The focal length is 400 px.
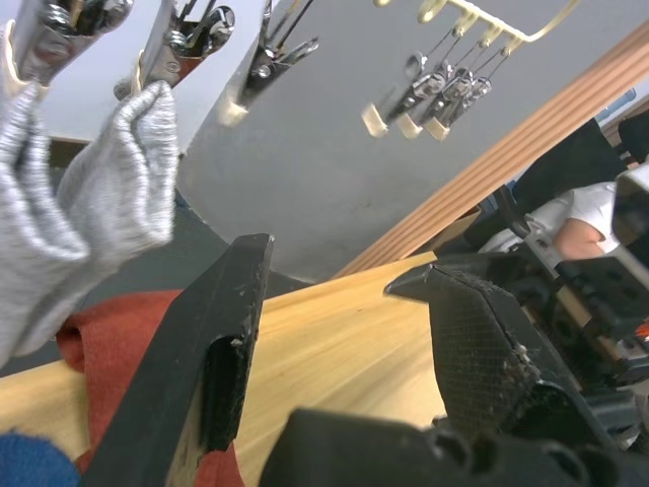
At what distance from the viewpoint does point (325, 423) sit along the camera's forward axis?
1.69 inches

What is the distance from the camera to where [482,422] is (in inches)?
2.70

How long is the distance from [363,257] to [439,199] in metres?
0.207

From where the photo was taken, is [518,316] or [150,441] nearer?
[150,441]

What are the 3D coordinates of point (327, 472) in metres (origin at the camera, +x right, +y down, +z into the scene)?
(0.000, 0.023, 0.040)

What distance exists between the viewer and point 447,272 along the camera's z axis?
93mm

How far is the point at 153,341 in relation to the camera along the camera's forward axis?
61mm

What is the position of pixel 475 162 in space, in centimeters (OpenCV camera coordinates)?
(19.8, -10.5, 52.0)

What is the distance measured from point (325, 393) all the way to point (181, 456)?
297 millimetres

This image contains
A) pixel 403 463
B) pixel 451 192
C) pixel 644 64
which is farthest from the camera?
pixel 451 192

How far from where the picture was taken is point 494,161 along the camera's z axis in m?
0.497

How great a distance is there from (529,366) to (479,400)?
0.014m

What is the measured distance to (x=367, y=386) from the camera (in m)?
0.357

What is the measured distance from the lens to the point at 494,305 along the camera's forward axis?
2.95 inches

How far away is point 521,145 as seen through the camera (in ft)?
1.554

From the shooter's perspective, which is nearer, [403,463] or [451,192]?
[403,463]

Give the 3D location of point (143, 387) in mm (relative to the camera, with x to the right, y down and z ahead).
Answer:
(-25, 20, 54)

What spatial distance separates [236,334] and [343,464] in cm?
2.8

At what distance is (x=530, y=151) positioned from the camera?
1.558ft

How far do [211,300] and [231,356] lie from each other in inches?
0.41

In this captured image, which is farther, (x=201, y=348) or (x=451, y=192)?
(x=451, y=192)

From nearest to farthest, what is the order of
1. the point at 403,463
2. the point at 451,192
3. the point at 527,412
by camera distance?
1. the point at 403,463
2. the point at 527,412
3. the point at 451,192
